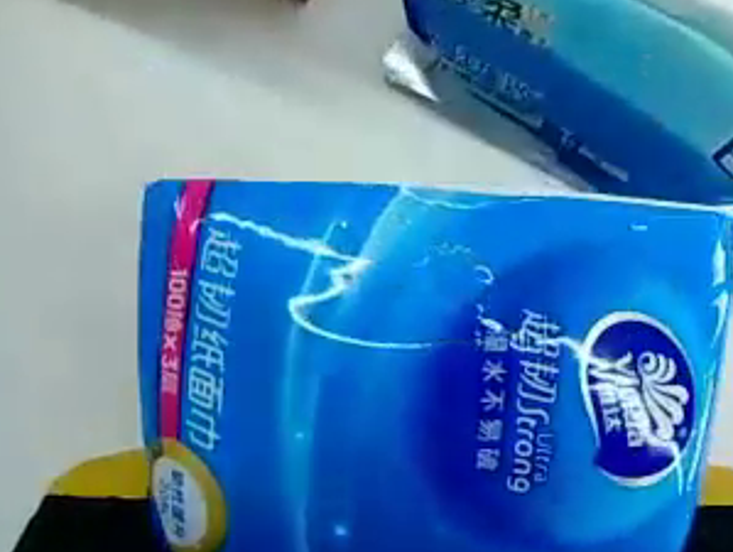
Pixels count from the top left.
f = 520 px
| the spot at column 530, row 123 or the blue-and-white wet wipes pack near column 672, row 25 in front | the blue-and-white wet wipes pack near column 672, row 25 |
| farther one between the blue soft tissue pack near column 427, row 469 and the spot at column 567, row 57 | the spot at column 567, row 57 |
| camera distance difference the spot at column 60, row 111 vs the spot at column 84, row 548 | 84 mm |
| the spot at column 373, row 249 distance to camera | 65 mm |
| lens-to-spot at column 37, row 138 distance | 153 mm |
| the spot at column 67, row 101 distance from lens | 152 mm |
